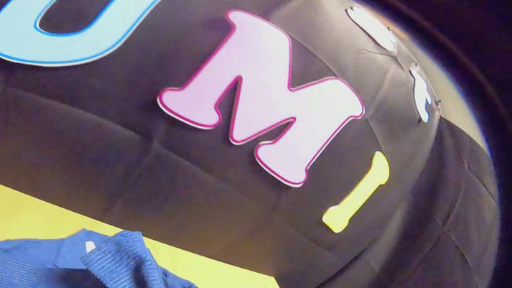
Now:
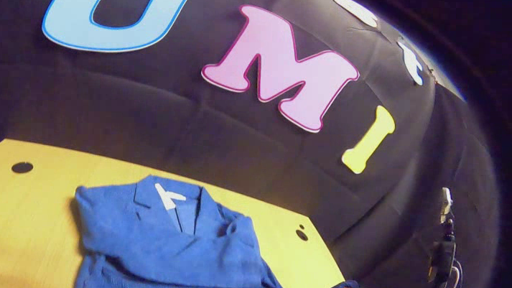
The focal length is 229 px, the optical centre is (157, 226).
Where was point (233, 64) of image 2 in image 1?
[203, 90]
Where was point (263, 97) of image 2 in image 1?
[237, 137]
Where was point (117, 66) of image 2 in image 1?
[57, 86]
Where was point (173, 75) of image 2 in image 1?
[122, 100]
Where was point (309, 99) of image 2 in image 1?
[296, 143]
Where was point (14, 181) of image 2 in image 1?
out of view
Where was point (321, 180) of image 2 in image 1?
[294, 241]
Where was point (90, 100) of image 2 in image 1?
[23, 128]
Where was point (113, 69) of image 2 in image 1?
[52, 90]
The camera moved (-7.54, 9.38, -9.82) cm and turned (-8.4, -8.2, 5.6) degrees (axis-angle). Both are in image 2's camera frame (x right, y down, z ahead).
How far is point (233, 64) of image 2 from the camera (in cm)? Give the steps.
Same point in image 1: (203, 90)
Lens distortion: too large to triangulate
Depth by eye ~ 36.9 cm
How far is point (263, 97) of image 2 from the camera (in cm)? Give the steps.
Same point in image 1: (237, 137)
Lens distortion: too large to triangulate
Depth by eye ~ 41.9 cm
